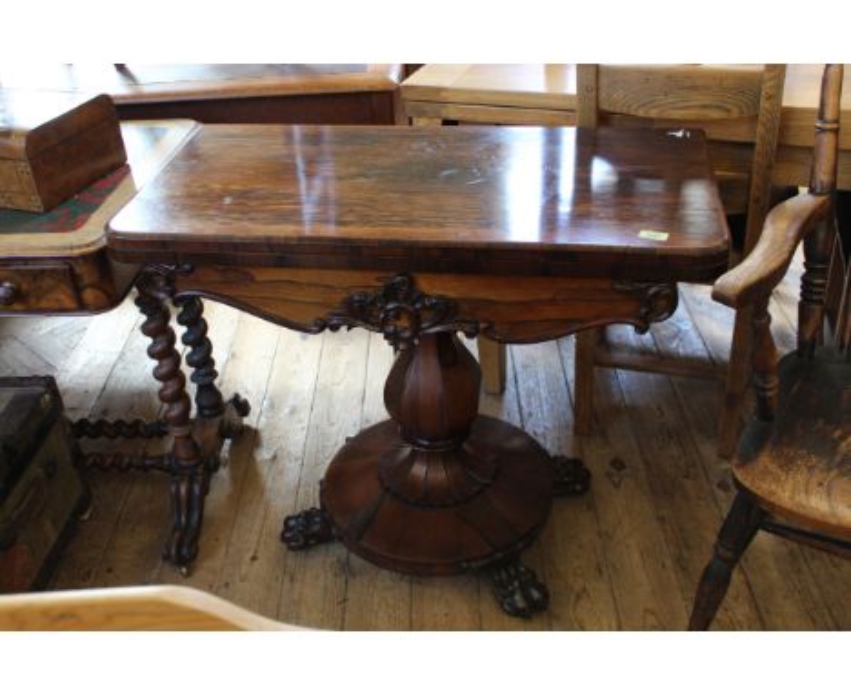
**Question:** depth from camera for the carved pedestal column
[metres]
**Answer:** 2.3 m

**Question:** depth from camera for the wooden chair in background at x=735, y=171
[metres]
**Answer:** 2.3 m

**Question:** depth from camera for the carved claw foot at x=186, y=519
[metres]
**Answer:** 2.3 m

**Question:** depth from camera for the carved rosewood card table at x=430, y=290
[metres]
**Answer:** 1.8 m

**Question:** depth from camera for the table apron
[metres]
**Answer:** 1.8 m

